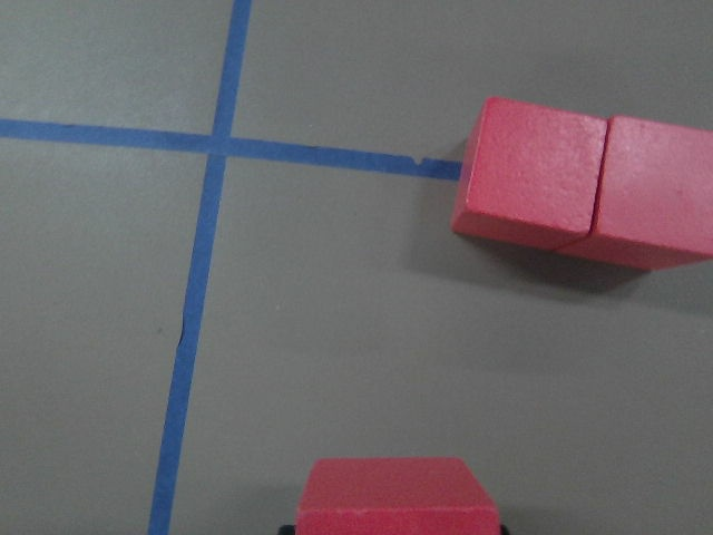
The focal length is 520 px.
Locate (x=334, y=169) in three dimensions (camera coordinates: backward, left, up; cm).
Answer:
(-25.5, 1.1, 4.9)

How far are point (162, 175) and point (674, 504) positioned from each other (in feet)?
0.94

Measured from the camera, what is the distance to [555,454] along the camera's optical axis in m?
0.24

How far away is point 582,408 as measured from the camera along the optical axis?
0.785 ft

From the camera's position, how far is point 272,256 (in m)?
0.25

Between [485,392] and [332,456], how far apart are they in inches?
3.04

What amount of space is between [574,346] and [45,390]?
0.25 metres

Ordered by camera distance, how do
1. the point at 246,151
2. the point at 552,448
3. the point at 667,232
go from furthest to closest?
the point at 246,151 > the point at 552,448 > the point at 667,232

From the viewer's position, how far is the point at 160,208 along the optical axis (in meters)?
0.26

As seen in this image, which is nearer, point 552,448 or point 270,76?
point 552,448

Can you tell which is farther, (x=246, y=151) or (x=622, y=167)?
(x=246, y=151)

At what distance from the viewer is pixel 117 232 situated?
25.6 cm

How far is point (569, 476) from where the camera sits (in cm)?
23.6

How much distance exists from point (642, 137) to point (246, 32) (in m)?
0.19

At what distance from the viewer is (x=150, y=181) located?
258mm

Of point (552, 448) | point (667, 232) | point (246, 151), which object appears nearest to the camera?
point (667, 232)

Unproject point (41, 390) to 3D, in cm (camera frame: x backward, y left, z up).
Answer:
(-24.9, 15.2, -5.8)

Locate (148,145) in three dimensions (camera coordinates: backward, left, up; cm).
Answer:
(-26.0, 10.4, 6.2)

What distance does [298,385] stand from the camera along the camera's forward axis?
0.24 m

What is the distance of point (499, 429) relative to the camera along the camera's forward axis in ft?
0.79

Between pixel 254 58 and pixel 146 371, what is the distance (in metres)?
0.17

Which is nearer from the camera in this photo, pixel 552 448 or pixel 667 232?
pixel 667 232

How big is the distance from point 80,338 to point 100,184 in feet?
0.25
